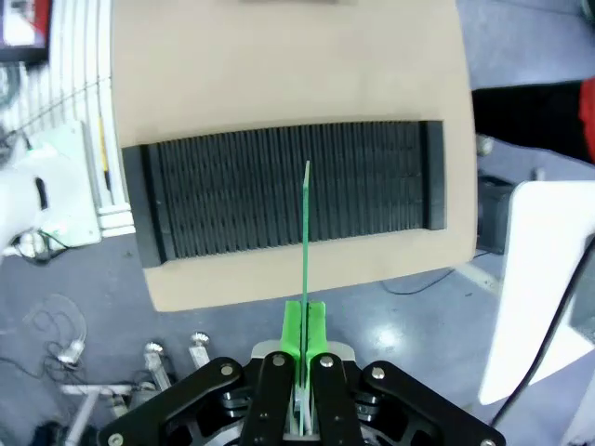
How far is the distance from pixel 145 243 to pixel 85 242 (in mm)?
258

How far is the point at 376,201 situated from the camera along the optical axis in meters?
0.509

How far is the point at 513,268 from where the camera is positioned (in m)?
0.621

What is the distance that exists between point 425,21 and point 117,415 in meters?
2.019

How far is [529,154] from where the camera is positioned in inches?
60.40

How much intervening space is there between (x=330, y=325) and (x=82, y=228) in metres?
1.296

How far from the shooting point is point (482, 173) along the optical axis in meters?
1.510

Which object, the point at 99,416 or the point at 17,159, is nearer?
the point at 17,159

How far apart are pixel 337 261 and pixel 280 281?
3.88 inches

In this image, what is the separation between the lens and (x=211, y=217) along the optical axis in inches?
18.80

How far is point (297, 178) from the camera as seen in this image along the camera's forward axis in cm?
48.3

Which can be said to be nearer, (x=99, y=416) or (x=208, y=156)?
(x=208, y=156)

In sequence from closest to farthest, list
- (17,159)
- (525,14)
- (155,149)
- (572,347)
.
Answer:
1. (155,149)
2. (17,159)
3. (572,347)
4. (525,14)

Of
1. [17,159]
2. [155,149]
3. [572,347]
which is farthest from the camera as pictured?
[572,347]

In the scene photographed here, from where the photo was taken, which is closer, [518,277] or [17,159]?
[17,159]

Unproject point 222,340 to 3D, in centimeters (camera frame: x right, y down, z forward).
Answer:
(-35.8, 52.2, 152.3)

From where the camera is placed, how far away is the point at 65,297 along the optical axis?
1.358m

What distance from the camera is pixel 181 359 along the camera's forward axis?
4.970 feet

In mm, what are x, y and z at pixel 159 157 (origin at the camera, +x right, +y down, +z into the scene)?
(-198, -108, 443)

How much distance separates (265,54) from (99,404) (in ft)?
6.598

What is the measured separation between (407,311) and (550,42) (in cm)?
191.2

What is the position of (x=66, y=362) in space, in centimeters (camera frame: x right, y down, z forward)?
(-121.5, 68.8, 136.1)

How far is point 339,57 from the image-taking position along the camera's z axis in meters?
0.466
